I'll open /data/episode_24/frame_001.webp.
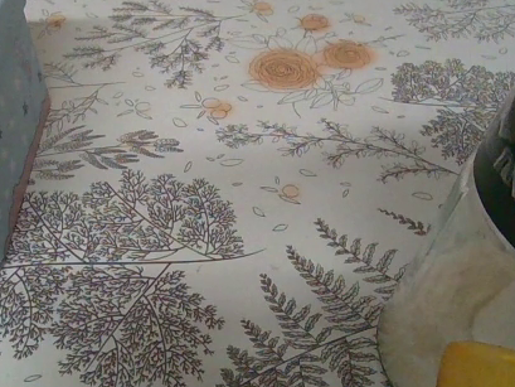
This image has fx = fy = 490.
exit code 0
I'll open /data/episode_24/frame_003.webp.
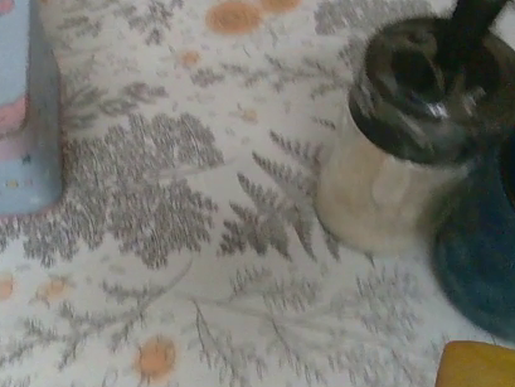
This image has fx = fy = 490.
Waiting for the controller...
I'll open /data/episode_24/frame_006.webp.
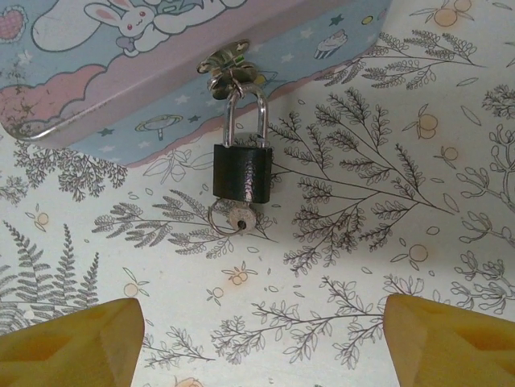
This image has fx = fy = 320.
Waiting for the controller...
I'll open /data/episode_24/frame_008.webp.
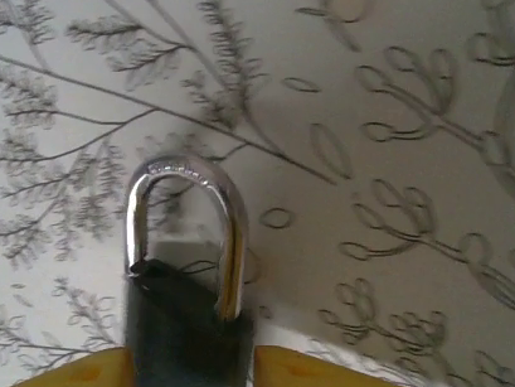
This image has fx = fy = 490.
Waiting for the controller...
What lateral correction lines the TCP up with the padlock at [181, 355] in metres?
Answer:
left by 0.002 m
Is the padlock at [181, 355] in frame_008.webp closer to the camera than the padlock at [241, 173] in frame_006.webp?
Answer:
yes
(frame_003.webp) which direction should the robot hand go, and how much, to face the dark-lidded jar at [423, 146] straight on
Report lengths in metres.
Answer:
right by 0.089 m; up by 0.006 m
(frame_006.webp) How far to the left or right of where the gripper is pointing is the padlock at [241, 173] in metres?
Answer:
left by 0.010 m
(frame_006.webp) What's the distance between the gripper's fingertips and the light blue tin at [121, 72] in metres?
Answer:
approx. 0.097 m
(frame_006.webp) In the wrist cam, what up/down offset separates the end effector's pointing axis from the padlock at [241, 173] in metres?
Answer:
up by 0.013 m
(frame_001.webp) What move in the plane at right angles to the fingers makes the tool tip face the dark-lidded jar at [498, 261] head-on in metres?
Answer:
right by 0.068 m; up by 0.010 m
